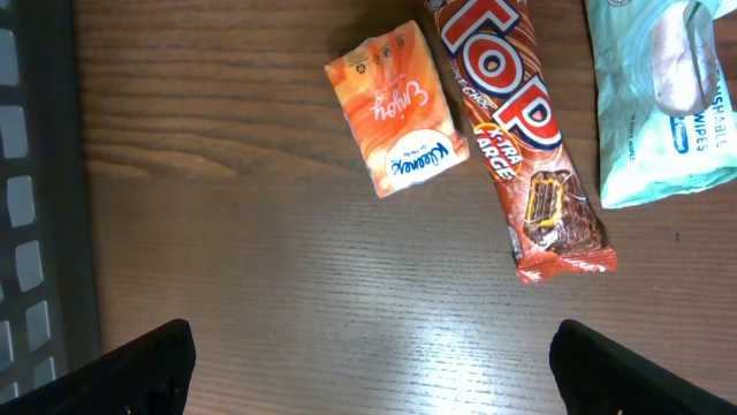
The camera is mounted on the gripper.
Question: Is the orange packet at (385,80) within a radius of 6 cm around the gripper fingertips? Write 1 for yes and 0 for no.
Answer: 0

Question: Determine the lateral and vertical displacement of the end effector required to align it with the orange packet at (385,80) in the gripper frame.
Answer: right: 0.7 cm / up: 4.8 cm

